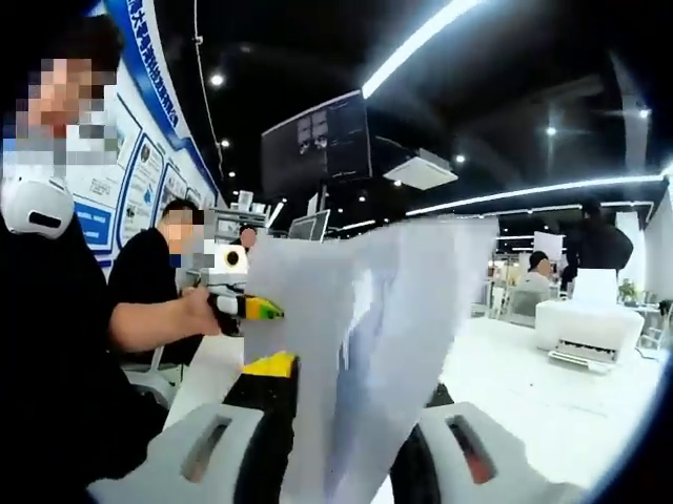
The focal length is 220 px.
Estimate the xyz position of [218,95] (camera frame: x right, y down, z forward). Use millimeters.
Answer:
(-1560, -2108, 2016)

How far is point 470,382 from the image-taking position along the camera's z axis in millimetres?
325

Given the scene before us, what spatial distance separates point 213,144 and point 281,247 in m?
4.137

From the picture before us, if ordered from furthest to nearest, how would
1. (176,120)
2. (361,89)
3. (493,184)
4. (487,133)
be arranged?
1. (493,184)
2. (487,133)
3. (176,120)
4. (361,89)

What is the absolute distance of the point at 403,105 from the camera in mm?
2108

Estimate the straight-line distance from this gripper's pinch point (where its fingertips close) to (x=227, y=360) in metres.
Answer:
0.345

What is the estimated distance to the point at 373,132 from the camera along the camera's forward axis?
9.123 feet

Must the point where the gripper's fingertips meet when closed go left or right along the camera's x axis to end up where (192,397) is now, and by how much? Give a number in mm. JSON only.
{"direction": "left", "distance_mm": 211}

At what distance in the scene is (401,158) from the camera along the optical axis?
9.945 feet

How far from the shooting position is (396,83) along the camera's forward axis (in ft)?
5.813

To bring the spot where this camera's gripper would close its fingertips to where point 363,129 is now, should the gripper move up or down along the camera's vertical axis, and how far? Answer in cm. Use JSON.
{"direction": "up", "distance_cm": 48.3}

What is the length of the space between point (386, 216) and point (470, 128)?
10.748 feet

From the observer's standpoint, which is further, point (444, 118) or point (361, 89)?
point (444, 118)

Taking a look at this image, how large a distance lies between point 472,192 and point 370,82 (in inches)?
134.80

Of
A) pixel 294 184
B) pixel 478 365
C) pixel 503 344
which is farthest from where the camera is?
pixel 294 184

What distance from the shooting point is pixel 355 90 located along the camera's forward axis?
638mm

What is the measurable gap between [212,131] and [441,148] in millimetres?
3614

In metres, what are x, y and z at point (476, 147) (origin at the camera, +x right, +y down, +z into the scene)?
(2.037, -1.576, 2.477)

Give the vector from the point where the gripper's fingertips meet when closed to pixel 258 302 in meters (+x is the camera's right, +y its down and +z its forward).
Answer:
(-0.105, 0.002, 0.121)

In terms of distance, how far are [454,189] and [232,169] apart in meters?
4.790

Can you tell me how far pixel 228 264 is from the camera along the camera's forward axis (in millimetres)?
310

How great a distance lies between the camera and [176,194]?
2.382 metres

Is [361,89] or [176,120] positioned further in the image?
[176,120]

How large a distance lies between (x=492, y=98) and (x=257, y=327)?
111.82 inches

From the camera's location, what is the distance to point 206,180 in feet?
12.570

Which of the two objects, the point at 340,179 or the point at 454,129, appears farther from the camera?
the point at 454,129

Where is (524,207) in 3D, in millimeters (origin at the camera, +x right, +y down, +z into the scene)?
(4292, -1103, 3643)
